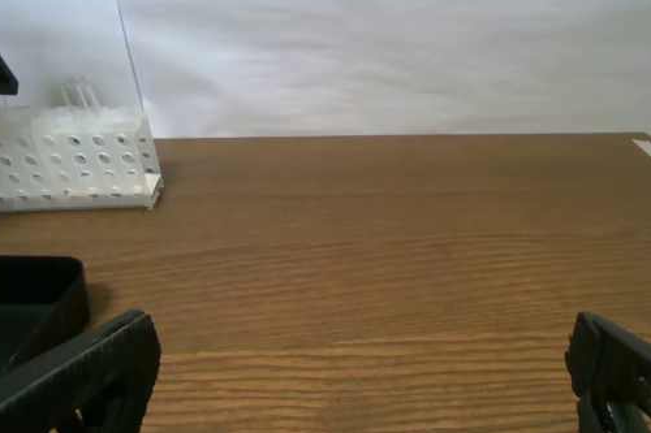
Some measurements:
the black tray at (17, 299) lateral side relative to the gripper: Left
the black tray z distance from camera: 326 mm
